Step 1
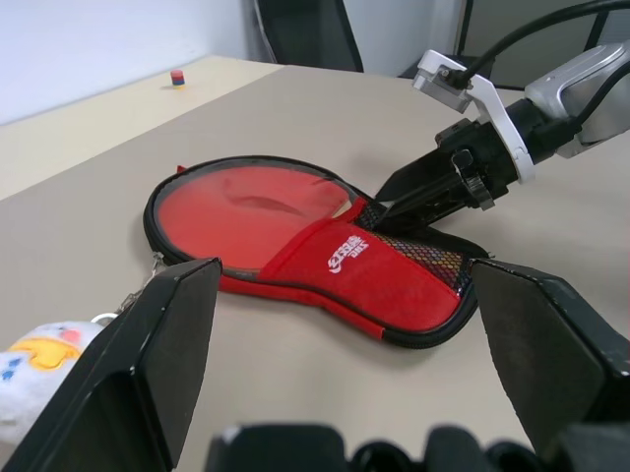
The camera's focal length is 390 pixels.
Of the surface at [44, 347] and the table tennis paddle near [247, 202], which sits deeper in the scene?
table tennis paddle near [247, 202]
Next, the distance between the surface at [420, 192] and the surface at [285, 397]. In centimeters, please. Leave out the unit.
16.6
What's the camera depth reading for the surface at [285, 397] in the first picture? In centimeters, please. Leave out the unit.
20.4
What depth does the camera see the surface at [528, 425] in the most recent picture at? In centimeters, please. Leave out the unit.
7.6
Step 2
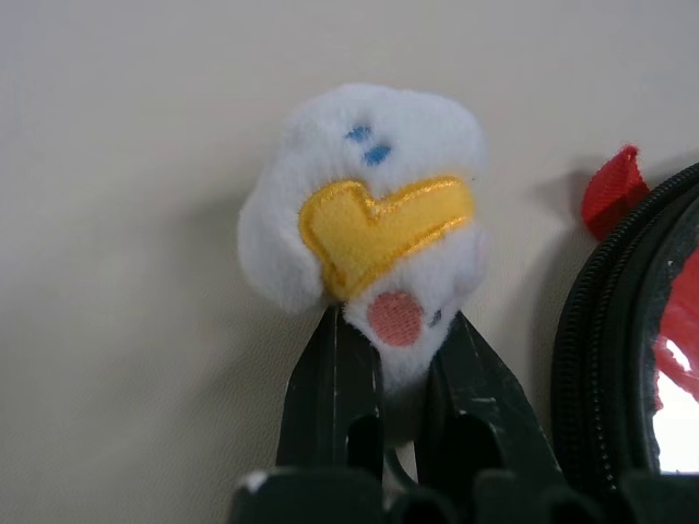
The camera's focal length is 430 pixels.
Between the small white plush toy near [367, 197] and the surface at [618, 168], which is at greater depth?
surface at [618, 168]
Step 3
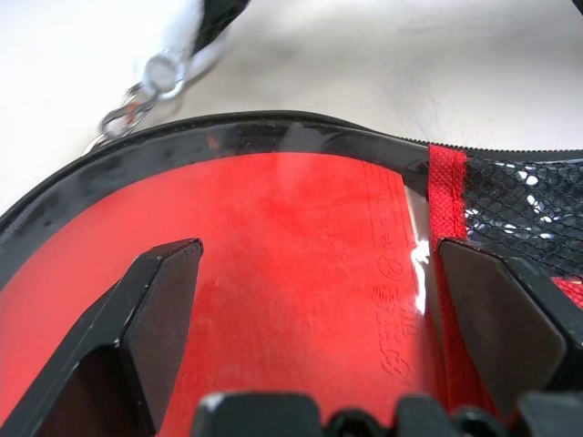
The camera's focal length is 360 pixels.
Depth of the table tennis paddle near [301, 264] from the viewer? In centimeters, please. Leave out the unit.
11.0
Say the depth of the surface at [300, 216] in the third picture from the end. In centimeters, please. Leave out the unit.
30.9
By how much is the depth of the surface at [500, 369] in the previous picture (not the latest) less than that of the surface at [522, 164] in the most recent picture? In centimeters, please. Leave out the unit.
4.2
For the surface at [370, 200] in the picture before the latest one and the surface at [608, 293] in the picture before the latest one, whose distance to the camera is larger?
surface at [608, 293] in the picture before the latest one
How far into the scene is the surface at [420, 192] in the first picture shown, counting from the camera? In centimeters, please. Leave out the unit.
27.9
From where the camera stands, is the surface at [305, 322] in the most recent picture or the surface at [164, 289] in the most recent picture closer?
surface at [164, 289] in the most recent picture
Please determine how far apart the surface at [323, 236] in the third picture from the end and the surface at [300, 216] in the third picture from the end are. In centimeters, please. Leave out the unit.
4.5
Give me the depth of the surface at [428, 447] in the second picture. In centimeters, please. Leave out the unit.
6.9
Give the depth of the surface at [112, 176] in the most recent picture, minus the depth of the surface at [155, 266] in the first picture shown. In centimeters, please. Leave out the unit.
-14.2
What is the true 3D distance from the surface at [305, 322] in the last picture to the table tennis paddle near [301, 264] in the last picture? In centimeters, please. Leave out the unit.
1.8
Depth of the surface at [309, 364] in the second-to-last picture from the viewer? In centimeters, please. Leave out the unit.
6.8
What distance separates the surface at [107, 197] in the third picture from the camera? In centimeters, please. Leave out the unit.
13.4
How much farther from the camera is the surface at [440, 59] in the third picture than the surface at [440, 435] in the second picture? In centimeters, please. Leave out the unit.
11.7
